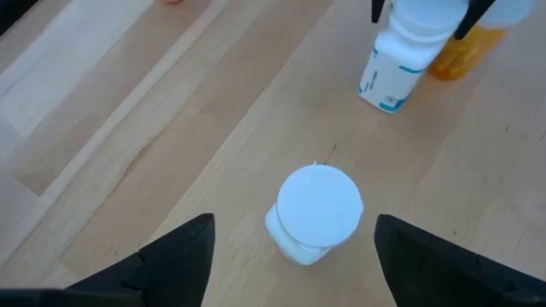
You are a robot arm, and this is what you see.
If you walked around to the far side and faced the camera, would the orange bottle at 463,52 be on your right or left relative to the white cap at 318,203?

left

Using top-left origin pixel coordinates, which of the orange bottle at 463,52 or the white cap at 318,203 has the minimum vertical coordinate?

the orange bottle

If a divider is placed between the white cap at 318,203 and the orange bottle at 463,52, on which side of it in the image does the white cap at 318,203 end up, right or left?

left

Which side edge, left or right, could the white bottle at 424,19 reach with the shorter sideways trip?

right

If a background remover erased everything farther away than the nearer of the white cap at 318,203 and the orange bottle at 463,52, would the white cap at 318,203 survive?

yes

Is the white bottle at 424,19 in the direction the gripper goes when it moves left in the camera image?

no

